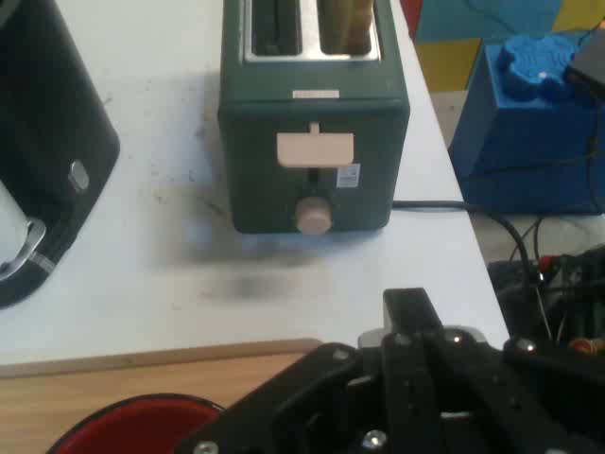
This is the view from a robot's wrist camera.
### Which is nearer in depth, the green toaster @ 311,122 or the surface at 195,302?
green toaster @ 311,122

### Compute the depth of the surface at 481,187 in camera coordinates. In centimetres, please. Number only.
108.8

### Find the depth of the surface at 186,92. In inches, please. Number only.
23.3

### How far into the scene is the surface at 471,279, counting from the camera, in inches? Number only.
18.4

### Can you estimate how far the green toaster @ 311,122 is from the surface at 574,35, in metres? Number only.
1.062

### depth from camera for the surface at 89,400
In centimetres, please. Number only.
40.2

